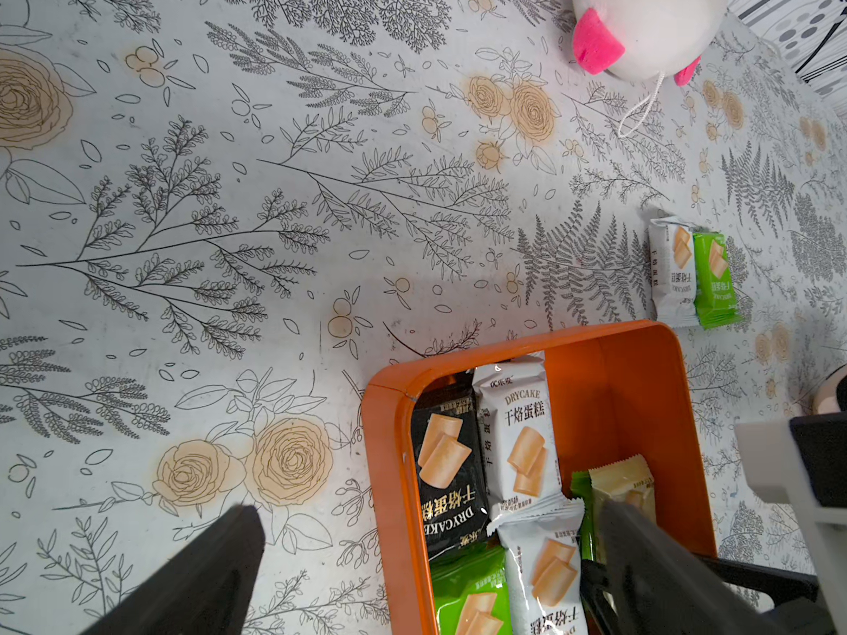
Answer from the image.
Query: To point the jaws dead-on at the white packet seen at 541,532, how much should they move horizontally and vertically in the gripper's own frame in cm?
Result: 6.3 centimetres to the right; 9.8 centimetres down
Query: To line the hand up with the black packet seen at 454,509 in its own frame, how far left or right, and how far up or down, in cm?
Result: 1.5 centimetres to the right; 7.0 centimetres down
